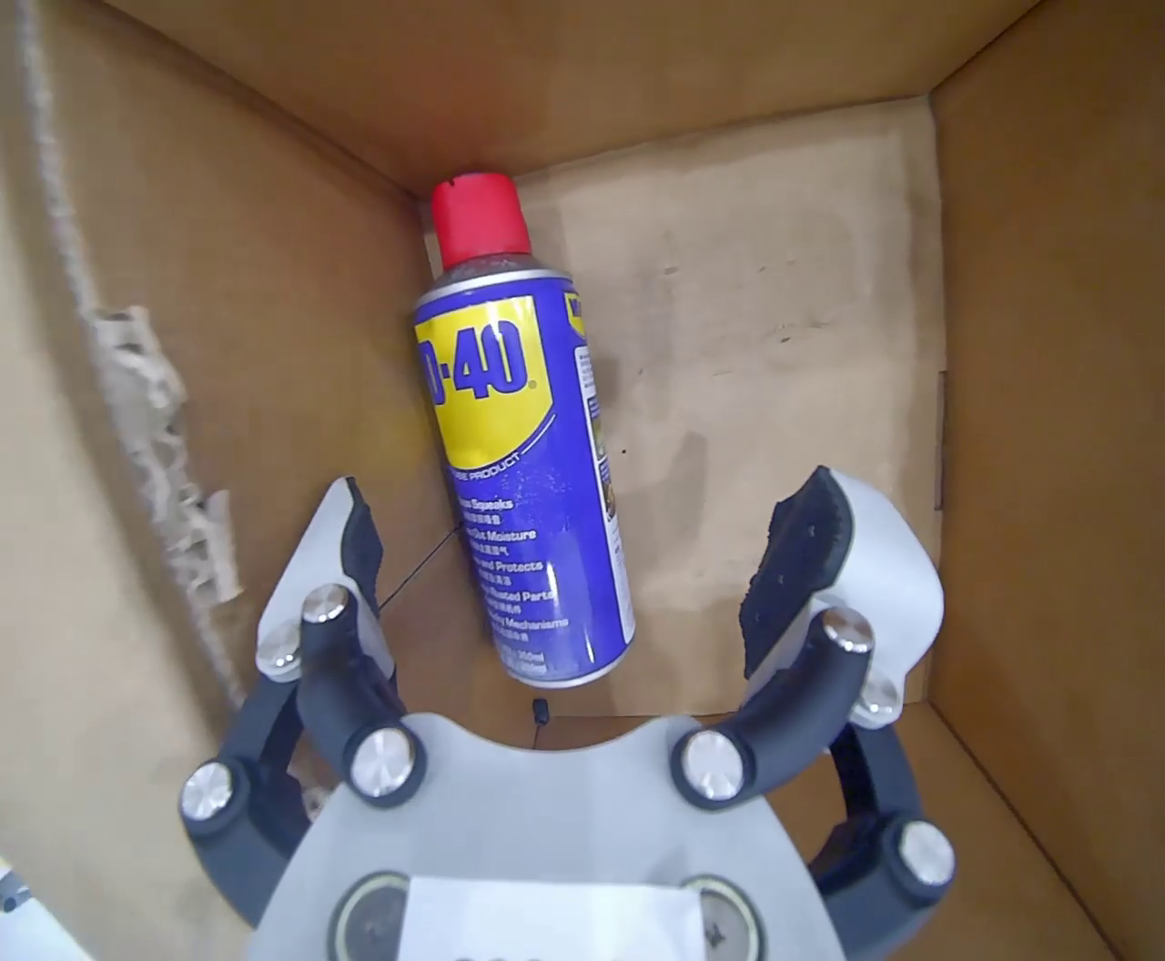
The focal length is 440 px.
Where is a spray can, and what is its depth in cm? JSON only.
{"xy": [499, 321], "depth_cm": 14.6}
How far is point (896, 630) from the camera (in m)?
0.069
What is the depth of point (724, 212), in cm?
18.1
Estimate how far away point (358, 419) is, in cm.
14.4
